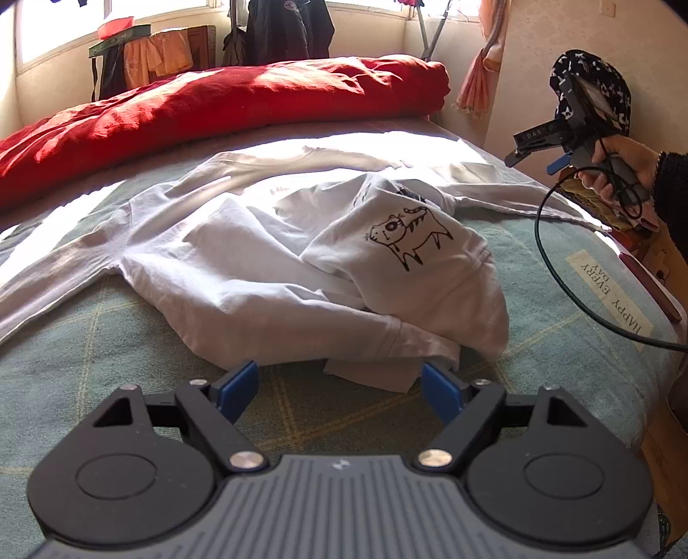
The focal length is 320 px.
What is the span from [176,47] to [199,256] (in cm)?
163.5

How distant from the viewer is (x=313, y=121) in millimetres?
674

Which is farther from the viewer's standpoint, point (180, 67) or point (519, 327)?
point (180, 67)

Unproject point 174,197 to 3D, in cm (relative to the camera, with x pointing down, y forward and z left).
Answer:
(-12.8, 38.5, 22.8)

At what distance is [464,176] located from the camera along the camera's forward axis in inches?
19.74

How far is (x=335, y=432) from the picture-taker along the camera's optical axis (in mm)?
185

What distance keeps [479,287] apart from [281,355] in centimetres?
13.7

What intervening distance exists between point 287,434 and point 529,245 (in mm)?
364

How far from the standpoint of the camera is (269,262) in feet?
0.823

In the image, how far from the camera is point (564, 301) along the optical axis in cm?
29.0

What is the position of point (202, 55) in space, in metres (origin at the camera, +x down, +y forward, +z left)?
(-1.283, 1.277, 0.753)

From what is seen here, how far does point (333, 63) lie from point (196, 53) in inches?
44.15

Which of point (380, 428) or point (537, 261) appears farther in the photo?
point (537, 261)

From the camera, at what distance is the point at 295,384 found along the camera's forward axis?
0.684 ft

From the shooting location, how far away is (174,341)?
0.225 metres

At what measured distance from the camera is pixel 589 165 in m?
0.308

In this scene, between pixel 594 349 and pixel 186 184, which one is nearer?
pixel 594 349

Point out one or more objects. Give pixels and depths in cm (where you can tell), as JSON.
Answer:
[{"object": "small black animal drawing", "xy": [406, 234], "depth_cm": 20.3}, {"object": "red duvet", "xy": [224, 112], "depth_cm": 56.6}, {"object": "white long-sleeved shirt", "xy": [241, 267], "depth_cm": 27.1}, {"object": "bed", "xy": [64, 387]}]
